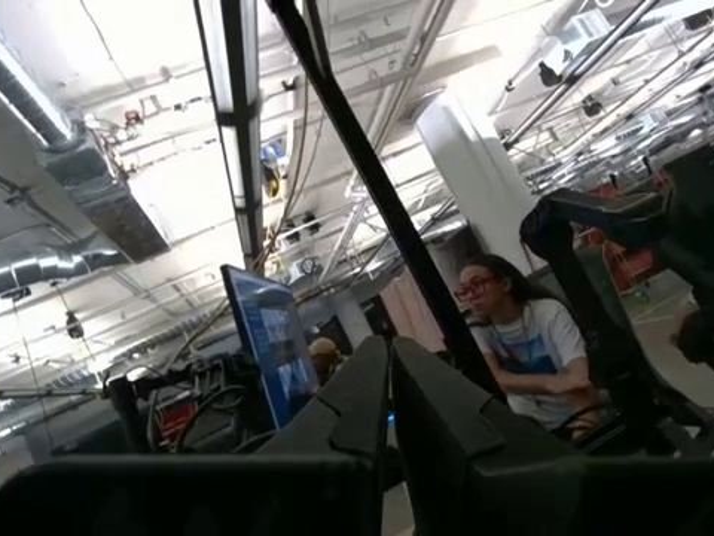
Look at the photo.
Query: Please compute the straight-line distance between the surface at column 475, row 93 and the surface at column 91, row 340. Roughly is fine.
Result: 14 feet
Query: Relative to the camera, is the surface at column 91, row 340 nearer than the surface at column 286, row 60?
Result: no
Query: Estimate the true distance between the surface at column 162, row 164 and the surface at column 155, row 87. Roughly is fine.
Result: 2 feet
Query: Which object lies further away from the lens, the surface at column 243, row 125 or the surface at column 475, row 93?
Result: the surface at column 475, row 93
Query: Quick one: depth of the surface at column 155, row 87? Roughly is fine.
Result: 8 feet
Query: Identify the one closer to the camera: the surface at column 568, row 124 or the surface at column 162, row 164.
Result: the surface at column 162, row 164
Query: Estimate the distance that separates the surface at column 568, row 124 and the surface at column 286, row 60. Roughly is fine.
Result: 10 feet
